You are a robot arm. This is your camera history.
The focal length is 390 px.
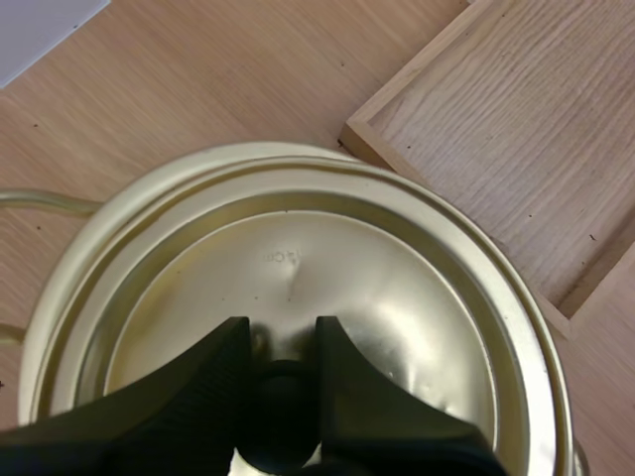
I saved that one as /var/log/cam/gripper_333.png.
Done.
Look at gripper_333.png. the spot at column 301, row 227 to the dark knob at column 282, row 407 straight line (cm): 6.0
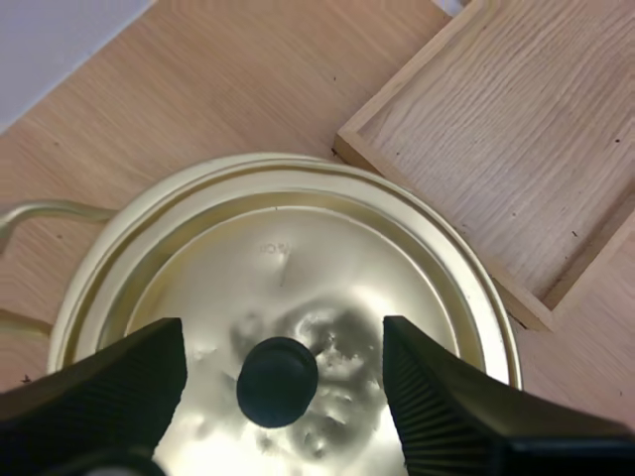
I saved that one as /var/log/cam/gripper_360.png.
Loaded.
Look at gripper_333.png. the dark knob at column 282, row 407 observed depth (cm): 11.4
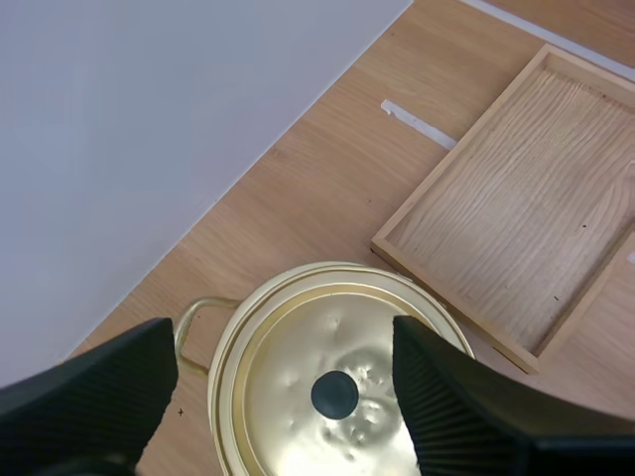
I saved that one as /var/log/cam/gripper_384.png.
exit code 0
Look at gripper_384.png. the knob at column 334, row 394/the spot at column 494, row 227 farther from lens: spot at column 494, row 227
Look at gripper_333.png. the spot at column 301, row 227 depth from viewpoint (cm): 14.0
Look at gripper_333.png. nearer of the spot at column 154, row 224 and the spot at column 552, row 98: spot at column 154, row 224
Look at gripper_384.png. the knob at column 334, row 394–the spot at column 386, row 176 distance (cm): 21.6
